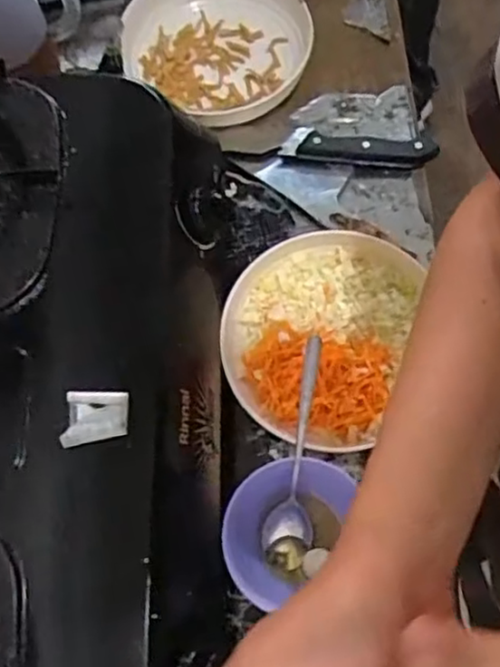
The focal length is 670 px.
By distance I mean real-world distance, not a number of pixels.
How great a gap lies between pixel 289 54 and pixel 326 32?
0.056 meters

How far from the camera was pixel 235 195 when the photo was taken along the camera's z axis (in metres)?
0.658

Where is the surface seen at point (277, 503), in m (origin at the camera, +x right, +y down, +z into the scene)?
(0.022, 0.132, 0.519)

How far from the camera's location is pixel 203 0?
0.713 meters

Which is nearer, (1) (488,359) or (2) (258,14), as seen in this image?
(1) (488,359)

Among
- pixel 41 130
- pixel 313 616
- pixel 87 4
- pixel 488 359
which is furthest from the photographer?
pixel 87 4

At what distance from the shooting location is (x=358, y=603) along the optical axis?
0.778ft

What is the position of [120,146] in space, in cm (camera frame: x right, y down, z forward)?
(-11.5, -16.8, 60.8)

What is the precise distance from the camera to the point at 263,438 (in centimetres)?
57.0

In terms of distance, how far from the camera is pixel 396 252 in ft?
1.916

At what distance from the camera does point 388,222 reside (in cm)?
62.9

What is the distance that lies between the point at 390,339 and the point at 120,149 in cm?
29.5

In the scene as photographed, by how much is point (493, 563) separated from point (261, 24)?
581 millimetres

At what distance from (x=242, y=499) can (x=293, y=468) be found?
45mm

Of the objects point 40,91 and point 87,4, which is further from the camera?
point 87,4

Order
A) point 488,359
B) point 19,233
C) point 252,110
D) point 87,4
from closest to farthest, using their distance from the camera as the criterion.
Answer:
point 488,359, point 19,233, point 252,110, point 87,4

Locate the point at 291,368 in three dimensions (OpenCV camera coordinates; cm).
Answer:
(3.5, 2.9, 55.2)

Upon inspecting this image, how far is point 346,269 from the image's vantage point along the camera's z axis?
59.3 centimetres

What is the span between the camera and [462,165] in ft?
5.324

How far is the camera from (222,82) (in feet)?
2.271

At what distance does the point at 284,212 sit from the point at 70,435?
301mm

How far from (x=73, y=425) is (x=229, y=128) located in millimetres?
341
